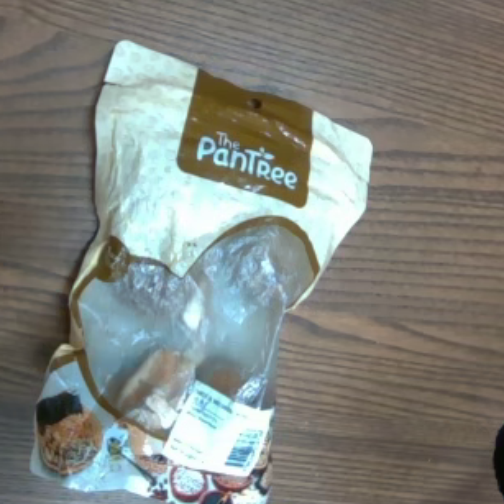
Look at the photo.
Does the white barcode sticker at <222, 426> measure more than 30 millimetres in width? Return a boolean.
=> True
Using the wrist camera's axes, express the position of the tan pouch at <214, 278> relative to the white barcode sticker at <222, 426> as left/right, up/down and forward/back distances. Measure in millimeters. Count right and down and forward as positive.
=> (-4, -74, -7)
